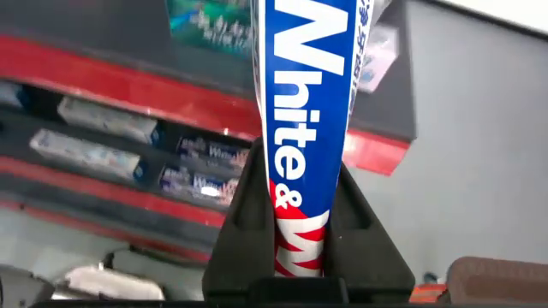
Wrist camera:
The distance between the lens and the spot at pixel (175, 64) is 272 millimeters.
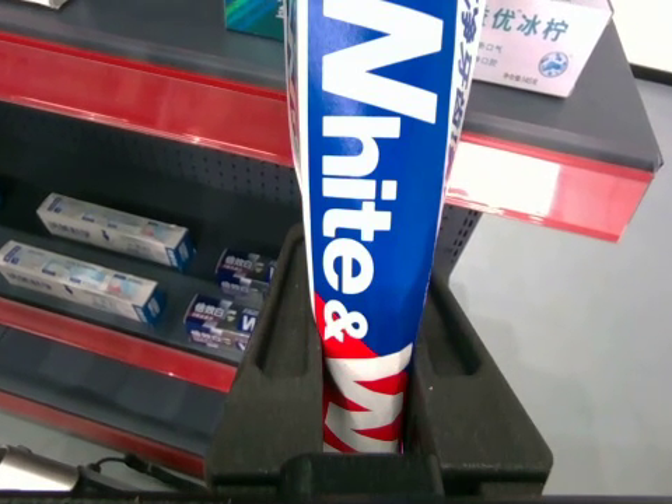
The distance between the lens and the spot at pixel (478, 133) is 253 millimeters.
